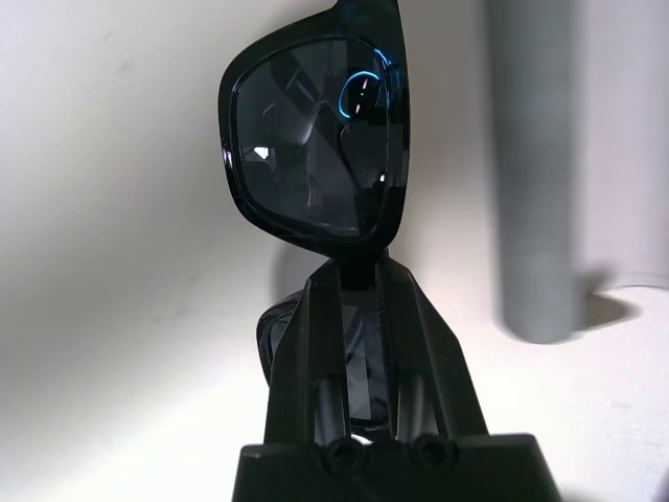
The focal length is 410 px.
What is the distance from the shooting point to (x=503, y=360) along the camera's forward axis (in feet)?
0.644

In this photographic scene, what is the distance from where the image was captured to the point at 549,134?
6.67 inches

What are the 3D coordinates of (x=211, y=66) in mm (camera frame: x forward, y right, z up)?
(141, -40, 63)

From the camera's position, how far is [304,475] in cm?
6.1

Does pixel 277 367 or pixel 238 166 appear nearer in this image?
pixel 277 367

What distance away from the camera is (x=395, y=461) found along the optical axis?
2.45 inches

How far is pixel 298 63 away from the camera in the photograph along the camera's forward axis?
0.113 meters

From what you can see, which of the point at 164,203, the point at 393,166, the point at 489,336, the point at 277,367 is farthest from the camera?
the point at 489,336

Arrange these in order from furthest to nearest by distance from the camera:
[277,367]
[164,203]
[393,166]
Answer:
[164,203] > [393,166] > [277,367]

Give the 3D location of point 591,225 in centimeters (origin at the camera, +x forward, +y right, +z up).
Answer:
(18.5, 11.9, 1.1)

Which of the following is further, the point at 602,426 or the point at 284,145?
the point at 602,426

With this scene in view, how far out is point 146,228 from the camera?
0.150m

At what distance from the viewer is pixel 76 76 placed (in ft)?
0.441

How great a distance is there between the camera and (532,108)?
0.165 m

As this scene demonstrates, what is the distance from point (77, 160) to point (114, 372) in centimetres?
8.2

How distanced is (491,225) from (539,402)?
101mm

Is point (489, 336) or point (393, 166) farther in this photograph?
point (489, 336)

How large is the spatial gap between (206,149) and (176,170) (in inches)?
0.53

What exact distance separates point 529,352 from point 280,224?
0.144m

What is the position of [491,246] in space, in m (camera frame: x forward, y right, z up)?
(0.178, 0.071, 0.002)

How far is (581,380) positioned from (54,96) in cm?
26.0

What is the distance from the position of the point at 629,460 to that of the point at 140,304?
0.895 ft

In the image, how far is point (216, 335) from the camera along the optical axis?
166mm
